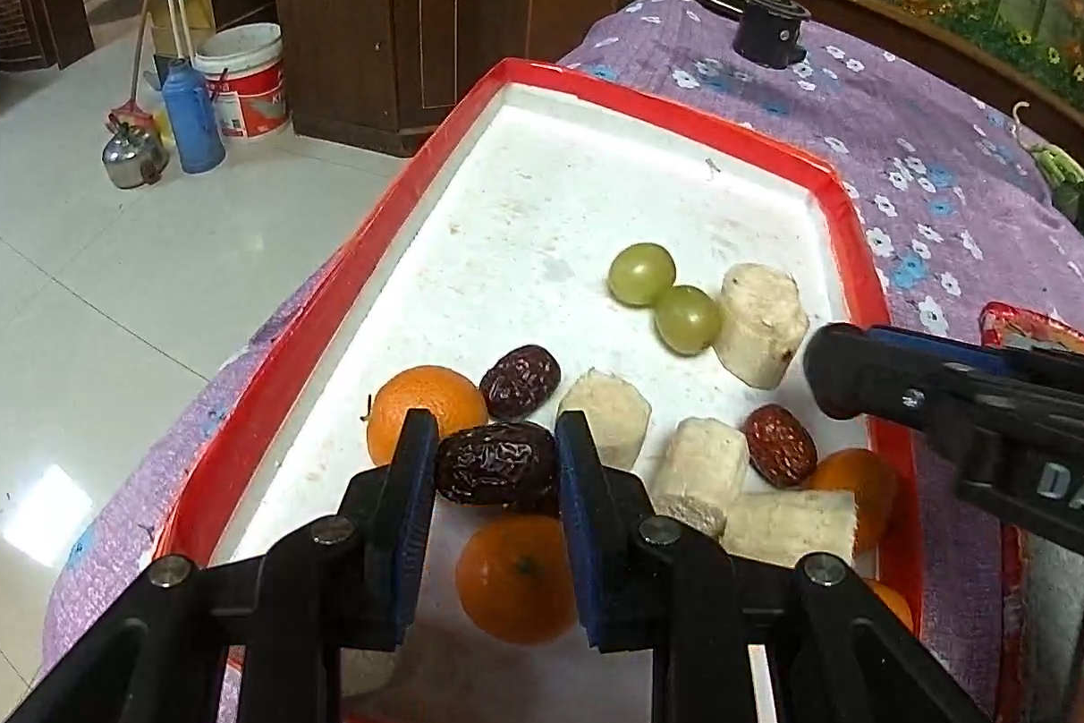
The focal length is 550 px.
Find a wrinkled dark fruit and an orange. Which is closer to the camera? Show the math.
Wrinkled dark fruit: at (524, 378), depth ≈ 16.3 cm
Orange: at (454, 402), depth ≈ 13.9 cm
Compare the depths: 13.9 < 16.3
Closer: orange
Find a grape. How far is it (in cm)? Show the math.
Position in the image: (643, 268)
Opposite edges: (615, 298), (665, 250)
Size in pixels = √((665 − 615)² + (298 − 250)²) = 69 px
Actual size ≈ 2.6 cm
Distance from the camera = focal length × actual size ÷ size in pixels = 550 × 2.6 ÷ 69 = 20.7 cm
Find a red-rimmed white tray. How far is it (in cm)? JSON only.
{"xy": [489, 244], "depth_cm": 22.5}
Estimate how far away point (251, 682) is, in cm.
4.7
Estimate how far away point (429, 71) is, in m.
1.456
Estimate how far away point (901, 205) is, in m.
0.296
